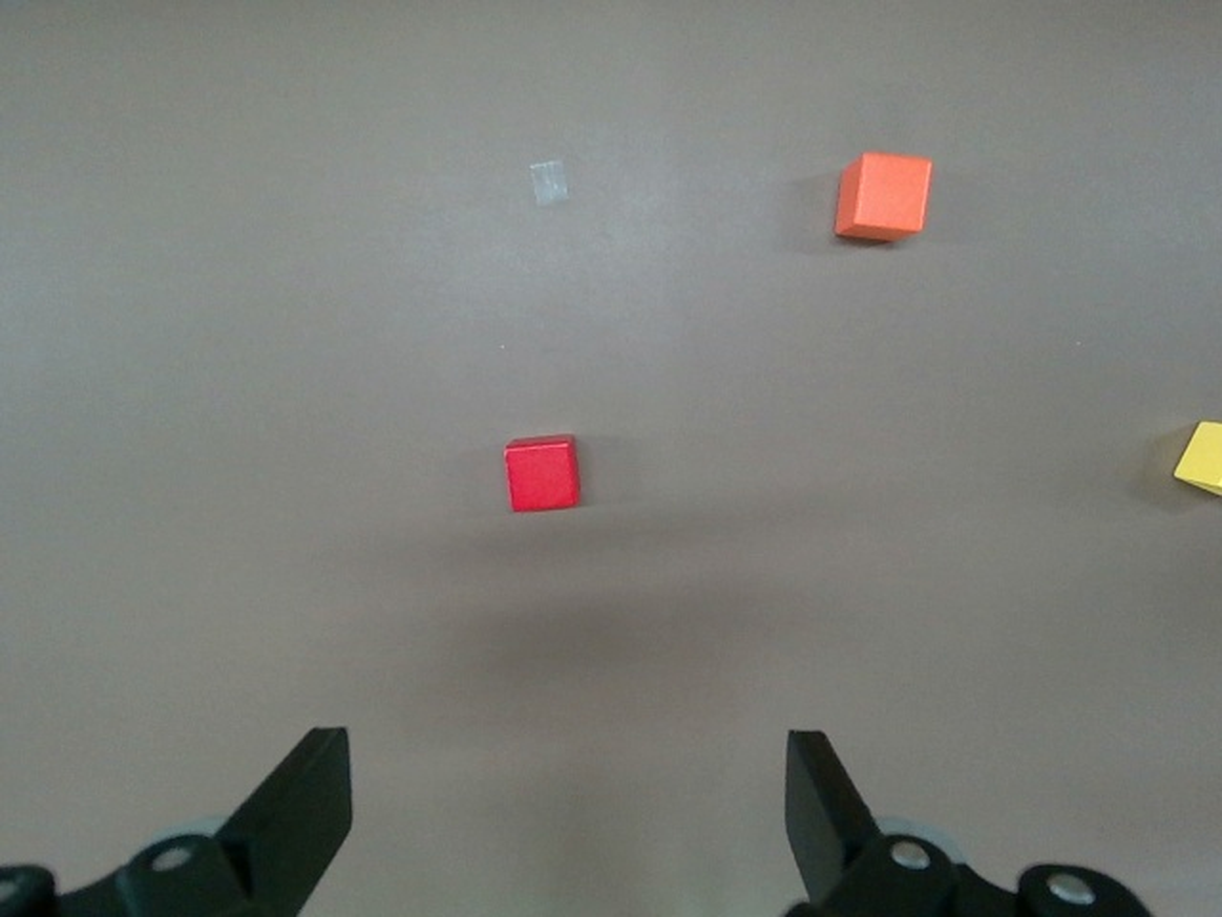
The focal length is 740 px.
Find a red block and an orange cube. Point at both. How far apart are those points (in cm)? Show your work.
Red block: at (543, 474), depth ≈ 54.3 cm
Orange cube: at (883, 193), depth ≈ 51.7 cm
Gap in the image plane ≈ 31.1 cm
Depth gap = 54.3 − 51.7 = 2.6 cm
Straight-line distance = √(gap in the image plane² + depth gap²) = √(31.1² + 2.6²) = 31.2 cm
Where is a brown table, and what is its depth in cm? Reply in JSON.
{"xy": [230, 383], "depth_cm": 57.5}
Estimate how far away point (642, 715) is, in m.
0.625
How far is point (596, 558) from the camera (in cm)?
60.2
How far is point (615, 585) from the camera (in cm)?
60.6
